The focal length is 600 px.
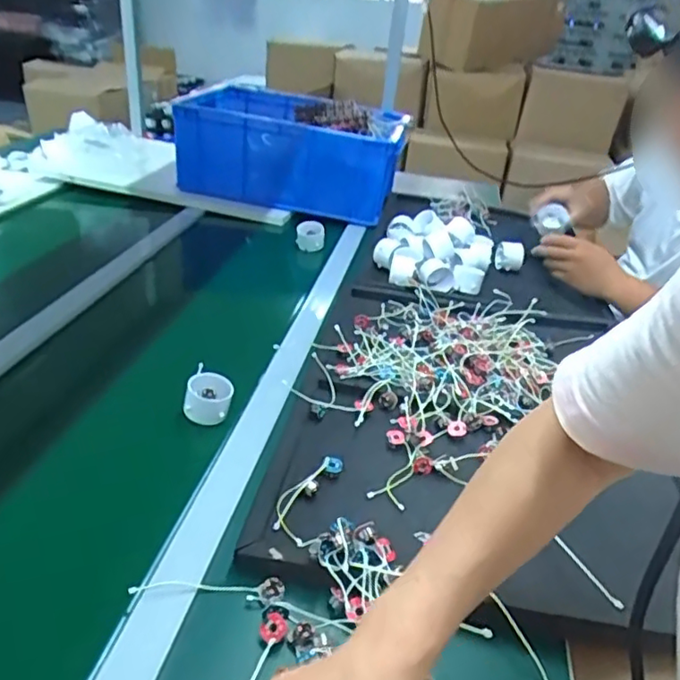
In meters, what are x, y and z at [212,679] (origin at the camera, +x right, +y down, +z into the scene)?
(-0.090, 0.241, 0.423)

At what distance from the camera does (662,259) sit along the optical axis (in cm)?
112.4

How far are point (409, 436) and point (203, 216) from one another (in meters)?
0.848

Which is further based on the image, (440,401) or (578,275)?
(578,275)

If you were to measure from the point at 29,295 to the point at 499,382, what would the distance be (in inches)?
33.72

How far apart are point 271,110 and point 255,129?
136 mm

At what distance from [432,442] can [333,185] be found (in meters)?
0.782

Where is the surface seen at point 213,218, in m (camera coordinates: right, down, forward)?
(-0.280, -0.268, 1.325)

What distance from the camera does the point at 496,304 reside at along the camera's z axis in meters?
0.891

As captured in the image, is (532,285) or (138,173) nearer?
(532,285)

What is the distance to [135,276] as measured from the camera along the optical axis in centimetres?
108.3

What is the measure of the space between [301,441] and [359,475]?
0.258ft

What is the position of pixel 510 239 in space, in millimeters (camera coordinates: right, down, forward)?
(319, -188, 1128)

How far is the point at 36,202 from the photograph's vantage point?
131.8 cm

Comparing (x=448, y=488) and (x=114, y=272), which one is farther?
(x=114, y=272)

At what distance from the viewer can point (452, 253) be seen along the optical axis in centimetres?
105.4

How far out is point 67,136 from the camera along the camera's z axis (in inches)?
58.68

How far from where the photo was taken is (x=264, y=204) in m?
1.332

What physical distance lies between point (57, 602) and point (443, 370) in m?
0.497

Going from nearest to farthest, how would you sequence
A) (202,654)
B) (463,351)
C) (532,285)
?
(202,654) < (463,351) < (532,285)

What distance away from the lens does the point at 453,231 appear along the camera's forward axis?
112.1cm

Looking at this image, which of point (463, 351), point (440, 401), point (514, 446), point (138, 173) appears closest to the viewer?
point (514, 446)

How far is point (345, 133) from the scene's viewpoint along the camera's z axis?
126.9cm
